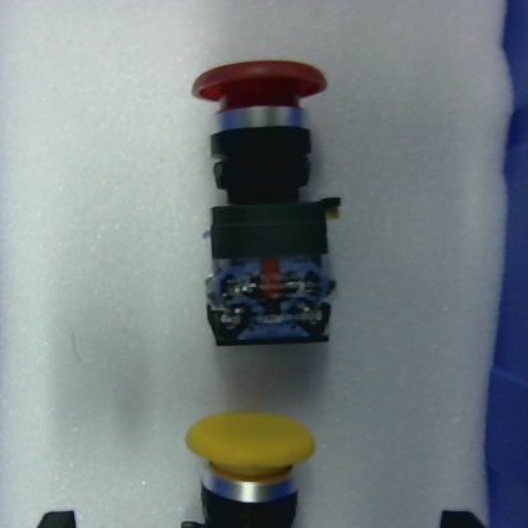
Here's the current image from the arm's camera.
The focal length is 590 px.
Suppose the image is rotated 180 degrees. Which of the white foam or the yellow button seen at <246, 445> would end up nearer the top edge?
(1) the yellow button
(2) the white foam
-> (1)
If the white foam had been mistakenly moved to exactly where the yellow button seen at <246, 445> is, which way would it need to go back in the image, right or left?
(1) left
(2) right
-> (1)
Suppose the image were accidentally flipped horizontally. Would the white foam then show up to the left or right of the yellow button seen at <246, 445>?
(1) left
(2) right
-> (2)
